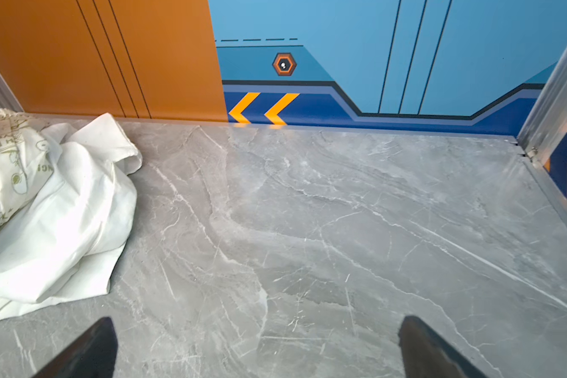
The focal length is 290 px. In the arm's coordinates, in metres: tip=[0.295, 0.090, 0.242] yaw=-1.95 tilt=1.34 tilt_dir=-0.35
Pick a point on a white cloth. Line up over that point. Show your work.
White cloth: pixel (53, 252)
Spot straight below the gripper: below the image
Error right in the image ≈ -0.263 m
Error up in the image ≈ 0.163 m
Image right, in the arm's axes = (cos(yaw), sin(yaw)) = (cos(-1.95), sin(-1.95)) = (-0.370, -0.929)
Image up, in the arm's axes = (-sin(yaw), cos(yaw)) = (0.929, -0.370)
Move = error right * image right + error up * image up = -0.263 * (-0.370, -0.929) + 0.163 * (0.929, -0.370) = (0.249, 0.184) m
New position = tip + move = (0.295, 0.090) + (0.249, 0.184) = (0.544, 0.274) m
Length of the move = sqrt(0.249^2 + 0.184^2) = 0.310 m
Lined up before moving (within 0.02 m)? 0.310 >= 0.02, so no
